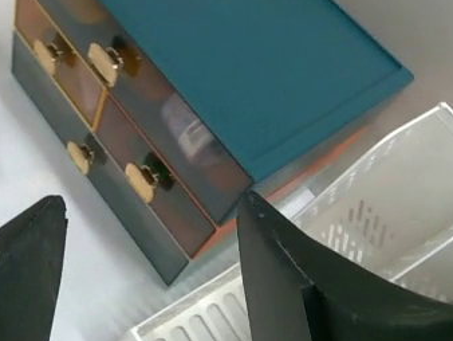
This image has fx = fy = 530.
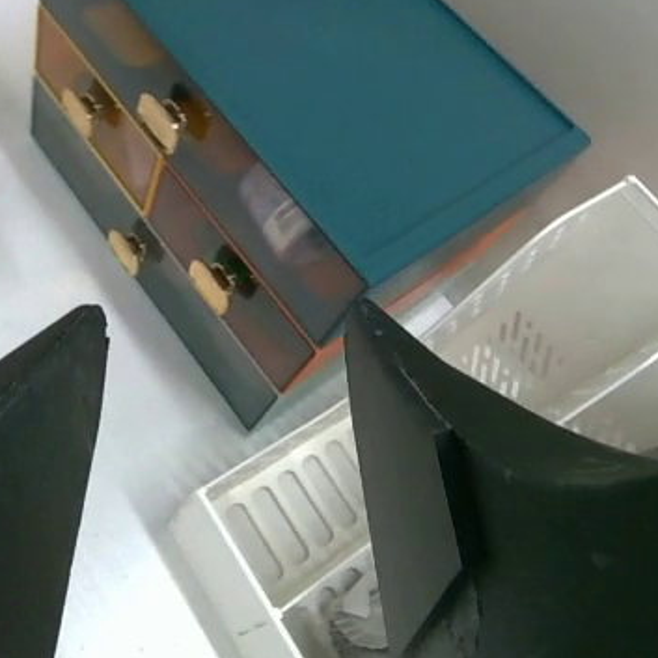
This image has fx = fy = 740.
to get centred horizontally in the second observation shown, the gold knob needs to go right.
